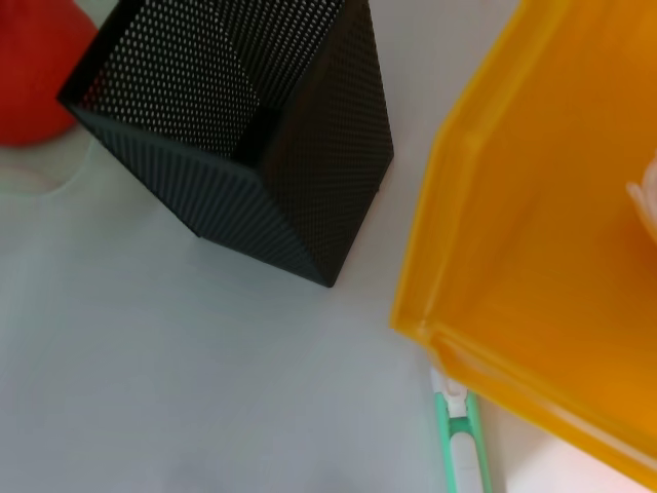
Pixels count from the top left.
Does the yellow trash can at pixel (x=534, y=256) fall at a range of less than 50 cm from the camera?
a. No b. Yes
b
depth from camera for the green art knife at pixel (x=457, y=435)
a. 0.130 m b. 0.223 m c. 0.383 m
b
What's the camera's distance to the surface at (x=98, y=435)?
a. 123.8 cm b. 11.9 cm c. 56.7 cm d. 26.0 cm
d
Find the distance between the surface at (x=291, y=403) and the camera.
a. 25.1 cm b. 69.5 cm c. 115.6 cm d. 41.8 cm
a
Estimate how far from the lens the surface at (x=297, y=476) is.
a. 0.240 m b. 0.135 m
a
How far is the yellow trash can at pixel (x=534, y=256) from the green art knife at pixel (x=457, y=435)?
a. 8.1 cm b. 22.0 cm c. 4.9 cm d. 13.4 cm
a
